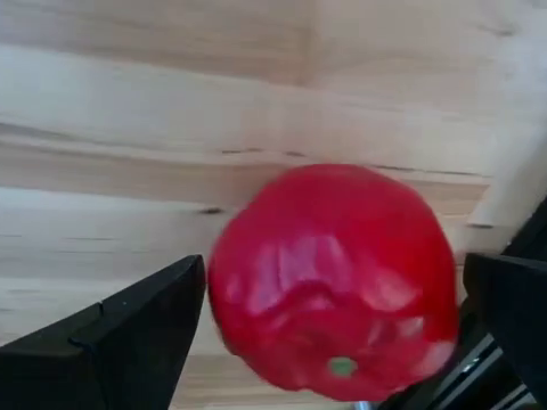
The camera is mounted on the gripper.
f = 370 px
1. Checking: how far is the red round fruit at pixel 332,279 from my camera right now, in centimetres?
8.3
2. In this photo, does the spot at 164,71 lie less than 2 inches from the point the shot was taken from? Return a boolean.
False
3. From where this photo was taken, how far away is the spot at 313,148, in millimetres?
118
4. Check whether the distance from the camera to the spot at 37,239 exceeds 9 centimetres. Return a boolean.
True
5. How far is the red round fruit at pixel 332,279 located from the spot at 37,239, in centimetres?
10.9
